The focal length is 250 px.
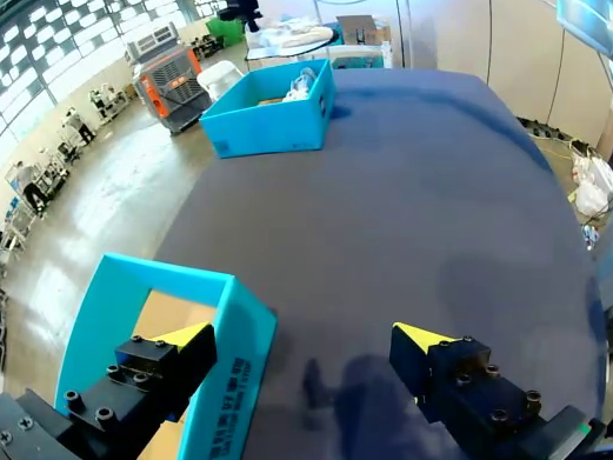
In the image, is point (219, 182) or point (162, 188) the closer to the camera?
point (219, 182)

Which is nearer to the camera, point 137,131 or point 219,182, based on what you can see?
point 219,182

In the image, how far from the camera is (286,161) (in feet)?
1.922

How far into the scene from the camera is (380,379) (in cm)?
27.4

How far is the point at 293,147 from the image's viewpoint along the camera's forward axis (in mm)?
595

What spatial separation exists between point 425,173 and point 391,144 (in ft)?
0.418

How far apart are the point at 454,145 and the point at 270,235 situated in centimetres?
48.8

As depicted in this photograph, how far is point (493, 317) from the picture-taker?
0.277 m

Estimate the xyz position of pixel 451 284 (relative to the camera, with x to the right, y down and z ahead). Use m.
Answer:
(0.221, 0.082, 0.328)

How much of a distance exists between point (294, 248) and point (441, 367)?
1.221ft

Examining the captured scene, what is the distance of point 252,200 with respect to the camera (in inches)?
20.80

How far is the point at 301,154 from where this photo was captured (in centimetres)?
59.0

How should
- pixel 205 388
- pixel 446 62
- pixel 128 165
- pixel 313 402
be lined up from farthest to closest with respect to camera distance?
pixel 128 165 → pixel 446 62 → pixel 313 402 → pixel 205 388

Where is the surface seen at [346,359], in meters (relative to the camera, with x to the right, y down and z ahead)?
(0.055, 0.175, 0.302)

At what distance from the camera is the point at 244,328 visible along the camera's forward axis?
0.265 m

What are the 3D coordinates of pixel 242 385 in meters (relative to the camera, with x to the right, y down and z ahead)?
(-0.077, 0.190, 0.255)

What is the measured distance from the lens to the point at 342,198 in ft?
1.563

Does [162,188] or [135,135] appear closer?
[162,188]

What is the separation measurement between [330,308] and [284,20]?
0.672 m

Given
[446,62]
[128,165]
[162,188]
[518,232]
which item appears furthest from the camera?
[128,165]

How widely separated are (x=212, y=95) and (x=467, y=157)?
2.140m

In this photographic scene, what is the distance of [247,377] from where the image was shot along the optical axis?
0.266m

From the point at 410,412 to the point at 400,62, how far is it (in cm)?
251.3
